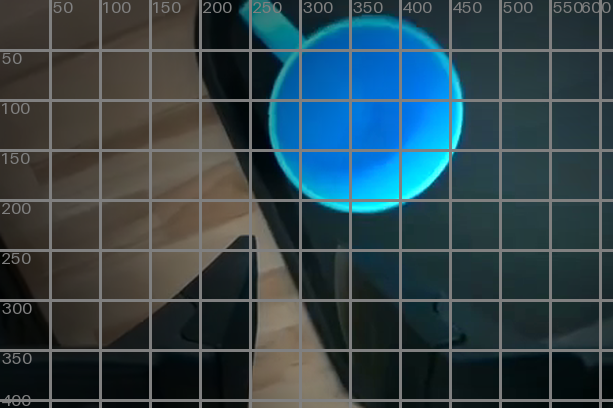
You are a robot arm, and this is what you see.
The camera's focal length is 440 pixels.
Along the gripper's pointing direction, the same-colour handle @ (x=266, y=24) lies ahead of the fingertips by eleven centimetres.
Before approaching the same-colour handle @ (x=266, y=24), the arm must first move one centimetre left and five centimetres up.
